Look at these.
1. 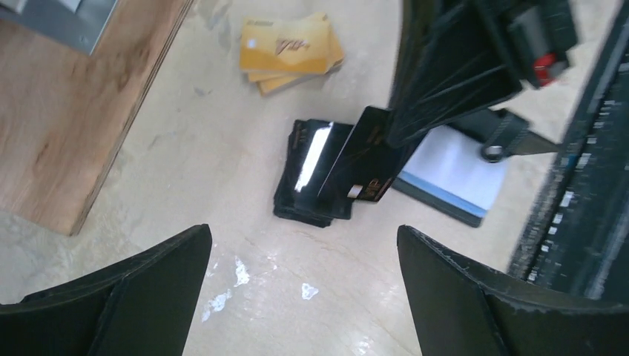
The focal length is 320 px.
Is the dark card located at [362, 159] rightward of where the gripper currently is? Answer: Yes.
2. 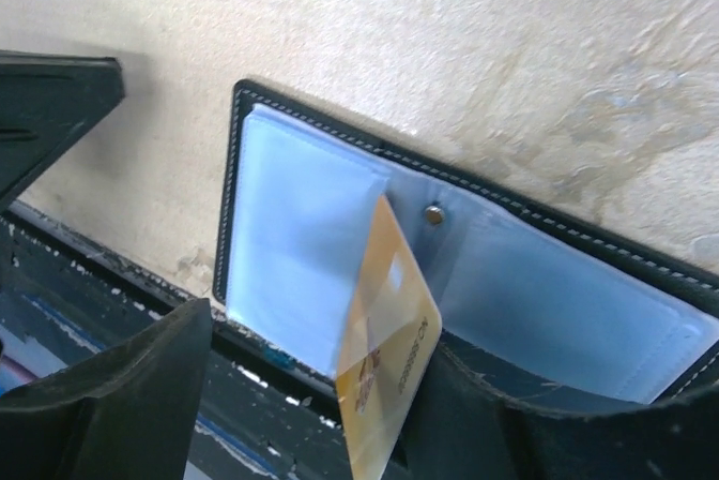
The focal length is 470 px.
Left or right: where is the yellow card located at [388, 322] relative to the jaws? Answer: right
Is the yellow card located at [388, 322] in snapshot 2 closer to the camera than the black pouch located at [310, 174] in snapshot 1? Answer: Yes.
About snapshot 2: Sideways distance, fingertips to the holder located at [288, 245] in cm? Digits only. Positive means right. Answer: -0.3
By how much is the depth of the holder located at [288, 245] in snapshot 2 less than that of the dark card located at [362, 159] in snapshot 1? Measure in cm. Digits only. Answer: 5.0
